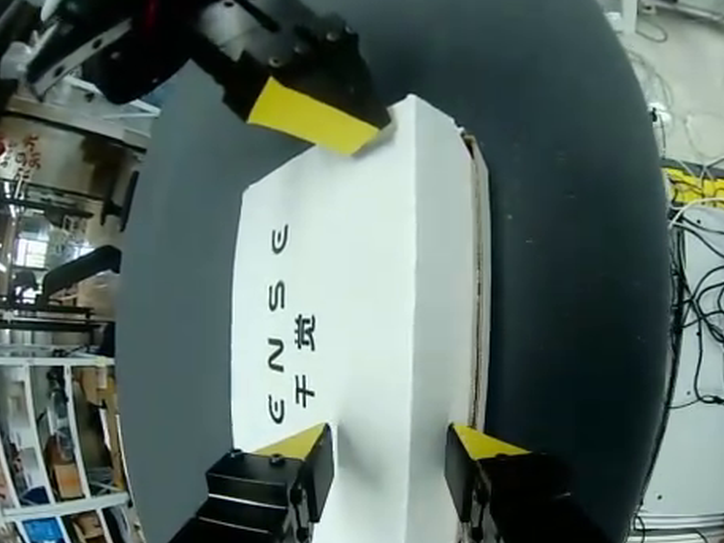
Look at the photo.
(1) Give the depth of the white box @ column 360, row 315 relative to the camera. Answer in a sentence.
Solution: The camera sees the white box @ column 360, row 315 at a depth of 120 mm.
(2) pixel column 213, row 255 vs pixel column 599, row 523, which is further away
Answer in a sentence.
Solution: Of the two, pixel column 213, row 255 and pixel column 599, row 523, the farther is pixel column 213, row 255.
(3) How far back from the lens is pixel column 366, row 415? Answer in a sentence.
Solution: Pixel column 366, row 415 lies at roughly 111 mm from the camera.
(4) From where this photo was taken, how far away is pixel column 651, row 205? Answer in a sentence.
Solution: The distance from the camera to pixel column 651, row 205 is 116 mm.
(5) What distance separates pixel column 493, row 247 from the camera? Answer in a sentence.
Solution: The depth of pixel column 493, row 247 is 160 mm.
